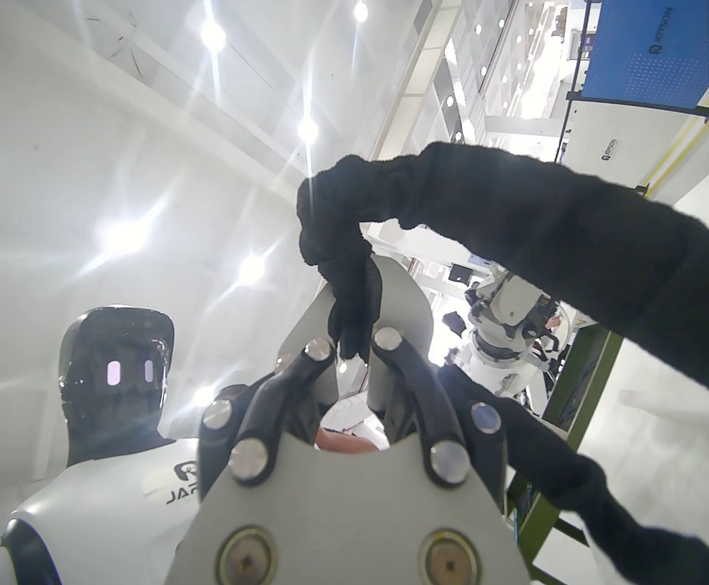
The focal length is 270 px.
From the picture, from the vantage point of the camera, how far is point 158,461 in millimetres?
317

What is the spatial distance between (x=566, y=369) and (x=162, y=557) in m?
1.13

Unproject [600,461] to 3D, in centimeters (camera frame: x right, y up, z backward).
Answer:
(41.1, -29.7, -40.4)

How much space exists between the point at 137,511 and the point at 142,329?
300 mm

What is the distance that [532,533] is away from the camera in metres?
0.58

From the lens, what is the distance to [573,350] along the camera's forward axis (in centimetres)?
89.2

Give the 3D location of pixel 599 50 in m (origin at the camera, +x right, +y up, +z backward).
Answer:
(1.837, 1.742, -1.754)

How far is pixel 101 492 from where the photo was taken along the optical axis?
0.25 meters

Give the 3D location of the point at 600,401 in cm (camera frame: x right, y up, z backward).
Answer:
(48.5, -23.4, -48.9)

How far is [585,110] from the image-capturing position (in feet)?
7.50

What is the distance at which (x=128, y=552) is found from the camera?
0.710 feet

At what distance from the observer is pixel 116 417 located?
384 mm

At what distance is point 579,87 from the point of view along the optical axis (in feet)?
7.42

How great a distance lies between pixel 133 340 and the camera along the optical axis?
43.7cm

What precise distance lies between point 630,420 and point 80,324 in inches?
33.74
